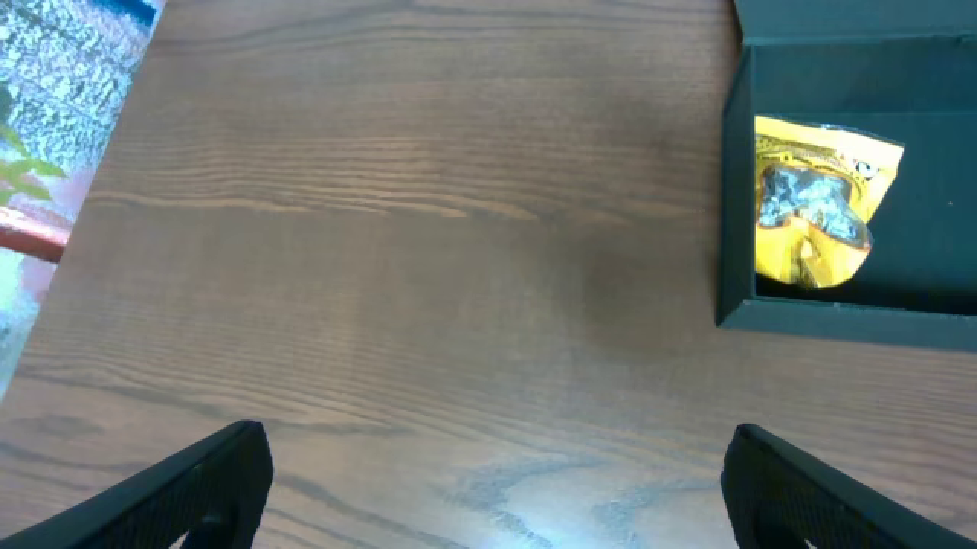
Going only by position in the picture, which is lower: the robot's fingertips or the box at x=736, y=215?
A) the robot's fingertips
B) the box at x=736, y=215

A

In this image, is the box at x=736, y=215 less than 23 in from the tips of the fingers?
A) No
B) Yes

B

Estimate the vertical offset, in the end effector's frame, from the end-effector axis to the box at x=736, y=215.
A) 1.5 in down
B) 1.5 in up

A

